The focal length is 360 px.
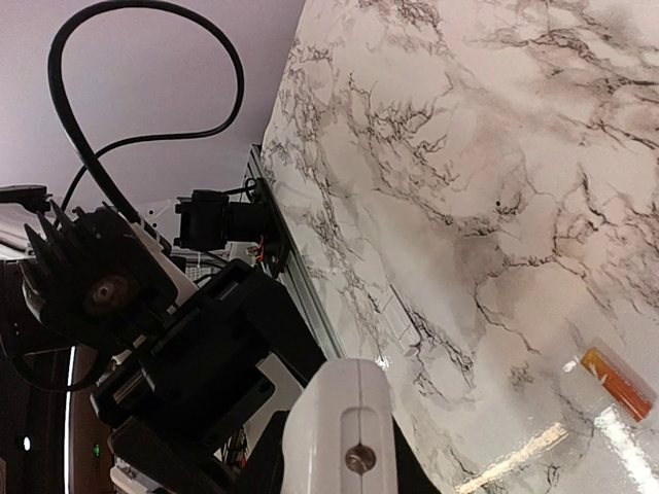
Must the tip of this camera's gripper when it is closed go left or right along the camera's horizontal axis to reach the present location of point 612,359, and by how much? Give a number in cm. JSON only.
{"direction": "right", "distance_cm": 13.2}

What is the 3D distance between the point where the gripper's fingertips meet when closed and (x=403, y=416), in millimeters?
190

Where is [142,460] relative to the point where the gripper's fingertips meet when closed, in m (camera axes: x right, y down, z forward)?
(-0.070, 0.030, 0.011)

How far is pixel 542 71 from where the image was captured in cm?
15.5

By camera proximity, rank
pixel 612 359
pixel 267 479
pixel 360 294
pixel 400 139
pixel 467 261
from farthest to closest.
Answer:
1. pixel 360 294
2. pixel 400 139
3. pixel 467 261
4. pixel 612 359
5. pixel 267 479

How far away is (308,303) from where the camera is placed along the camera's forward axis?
0.422m

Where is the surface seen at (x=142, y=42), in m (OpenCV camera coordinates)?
(-0.301, -0.340, 0.480)

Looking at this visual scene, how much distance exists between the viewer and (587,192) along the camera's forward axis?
0.137m

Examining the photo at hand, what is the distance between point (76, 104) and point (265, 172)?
0.382m

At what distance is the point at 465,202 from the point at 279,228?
331 millimetres

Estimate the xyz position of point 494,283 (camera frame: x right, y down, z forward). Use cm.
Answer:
(10.1, 2.3, 18.9)

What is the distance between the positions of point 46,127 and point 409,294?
0.679 metres

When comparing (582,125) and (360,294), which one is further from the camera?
(360,294)

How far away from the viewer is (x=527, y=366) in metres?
0.163

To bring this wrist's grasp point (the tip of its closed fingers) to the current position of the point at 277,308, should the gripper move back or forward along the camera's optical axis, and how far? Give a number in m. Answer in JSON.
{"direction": "forward", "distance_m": 0.047}

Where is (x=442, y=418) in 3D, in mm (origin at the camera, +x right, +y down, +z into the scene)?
(84, 120, 216)

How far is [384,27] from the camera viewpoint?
0.960ft

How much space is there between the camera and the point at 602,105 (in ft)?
0.411

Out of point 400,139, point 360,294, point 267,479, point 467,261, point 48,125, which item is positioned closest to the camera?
point 267,479

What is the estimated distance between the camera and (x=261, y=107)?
629mm

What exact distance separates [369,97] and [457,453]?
30.9 centimetres

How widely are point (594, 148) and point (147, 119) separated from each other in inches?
26.15

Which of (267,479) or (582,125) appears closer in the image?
(267,479)

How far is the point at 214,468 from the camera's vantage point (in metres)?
0.136

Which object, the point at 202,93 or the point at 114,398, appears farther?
the point at 202,93

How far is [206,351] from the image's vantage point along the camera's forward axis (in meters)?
0.138

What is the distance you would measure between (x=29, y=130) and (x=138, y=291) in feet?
2.178
